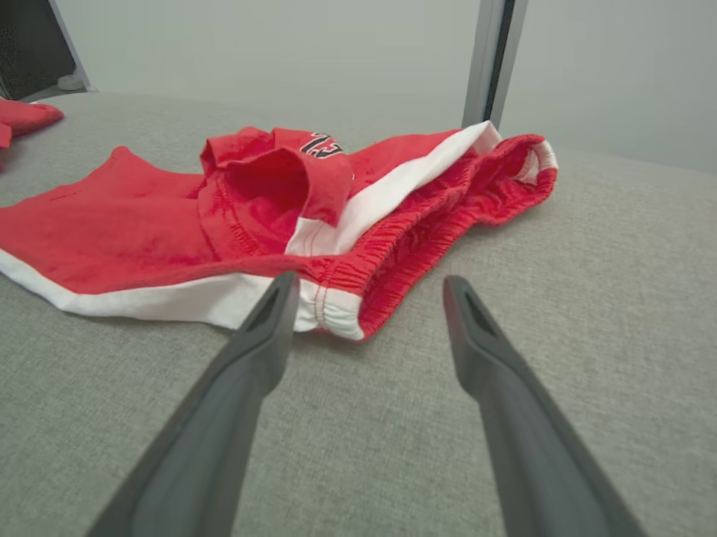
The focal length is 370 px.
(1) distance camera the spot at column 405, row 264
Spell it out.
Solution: Nineteen centimetres
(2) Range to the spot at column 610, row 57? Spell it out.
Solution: Forty-eight centimetres
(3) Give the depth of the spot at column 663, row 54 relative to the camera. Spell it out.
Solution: Forty-five centimetres
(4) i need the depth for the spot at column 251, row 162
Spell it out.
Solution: Eighteen centimetres
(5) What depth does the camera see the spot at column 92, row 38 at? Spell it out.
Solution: Eighty-four centimetres
